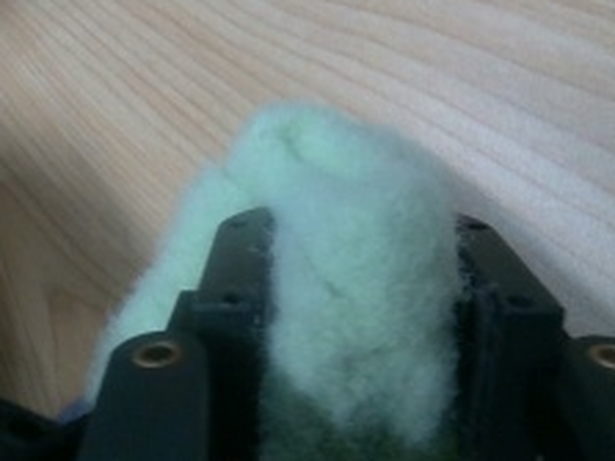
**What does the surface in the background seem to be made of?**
Wood or wood-look laminate

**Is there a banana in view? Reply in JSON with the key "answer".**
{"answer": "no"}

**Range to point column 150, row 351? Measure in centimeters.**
7.1 cm

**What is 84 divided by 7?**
It's 12

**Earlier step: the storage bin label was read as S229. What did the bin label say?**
The storage bin label said S229.

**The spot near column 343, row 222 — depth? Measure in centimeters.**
8.2 cm

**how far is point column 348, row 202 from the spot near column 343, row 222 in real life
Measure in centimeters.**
0.4 cm

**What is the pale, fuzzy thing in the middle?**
It is a soft, fluffy item, possibly a plush toy or a piece of fleecy cloth.

